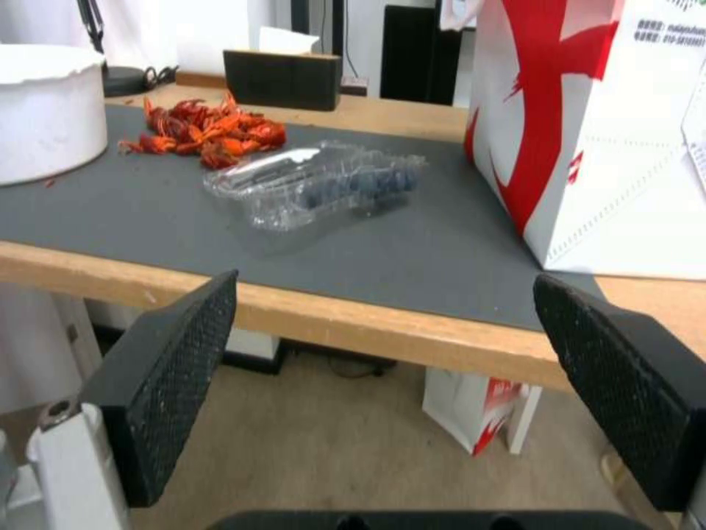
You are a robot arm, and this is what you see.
Could you work out the distance between the surface at (587, 244) and the surface at (379, 213), in cm?
approx 20.7 cm
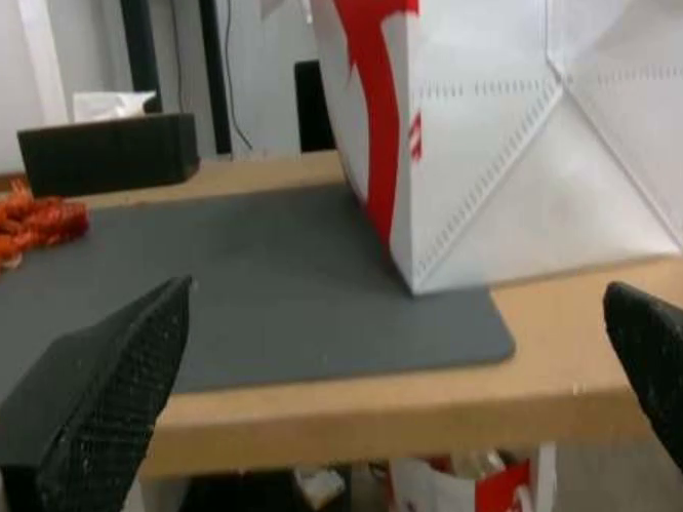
Could you work out the distance between the surface at (412, 286) and the surface at (641, 191), in cm?
approx 16.2 cm
